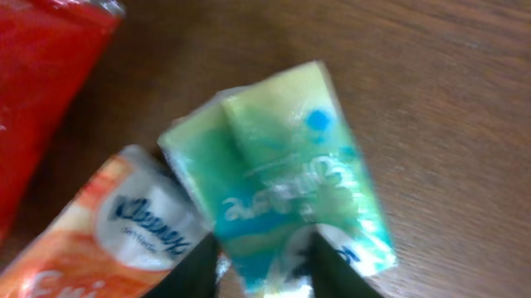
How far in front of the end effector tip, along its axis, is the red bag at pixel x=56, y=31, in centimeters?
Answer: roughly 1.3 centimeters
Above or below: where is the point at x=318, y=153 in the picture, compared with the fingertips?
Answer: above
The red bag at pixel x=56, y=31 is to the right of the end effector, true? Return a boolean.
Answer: false
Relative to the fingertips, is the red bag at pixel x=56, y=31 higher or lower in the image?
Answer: higher
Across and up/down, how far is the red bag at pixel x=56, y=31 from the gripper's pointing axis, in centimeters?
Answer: left 6.1 centimeters, then up 7.0 centimeters
